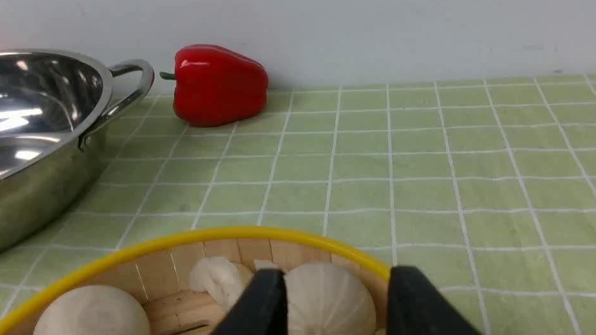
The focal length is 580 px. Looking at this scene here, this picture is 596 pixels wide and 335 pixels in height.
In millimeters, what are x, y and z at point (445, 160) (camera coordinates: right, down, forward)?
(113, -6, 440)

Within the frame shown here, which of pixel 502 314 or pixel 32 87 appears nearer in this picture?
pixel 502 314

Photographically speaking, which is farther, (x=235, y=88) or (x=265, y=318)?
(x=235, y=88)

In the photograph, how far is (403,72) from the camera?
55.6cm

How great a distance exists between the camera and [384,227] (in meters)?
0.38

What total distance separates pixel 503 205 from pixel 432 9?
0.702 feet

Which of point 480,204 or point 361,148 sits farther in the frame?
point 361,148

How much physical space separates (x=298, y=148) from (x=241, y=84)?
8.3 centimetres

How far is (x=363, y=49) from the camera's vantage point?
0.55 metres

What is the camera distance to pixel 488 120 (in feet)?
1.58

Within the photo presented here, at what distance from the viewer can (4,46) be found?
1.952ft

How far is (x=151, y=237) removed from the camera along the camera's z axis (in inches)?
15.77

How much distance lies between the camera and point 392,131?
48.6cm

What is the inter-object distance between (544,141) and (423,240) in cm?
15.3

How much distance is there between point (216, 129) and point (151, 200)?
109 mm

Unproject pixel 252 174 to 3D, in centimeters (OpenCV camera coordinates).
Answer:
(-3.6, 0.6, 45.4)

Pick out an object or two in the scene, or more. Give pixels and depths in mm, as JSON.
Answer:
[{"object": "steamer", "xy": [163, 251], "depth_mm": 326}]

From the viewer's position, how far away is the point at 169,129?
53.4 centimetres
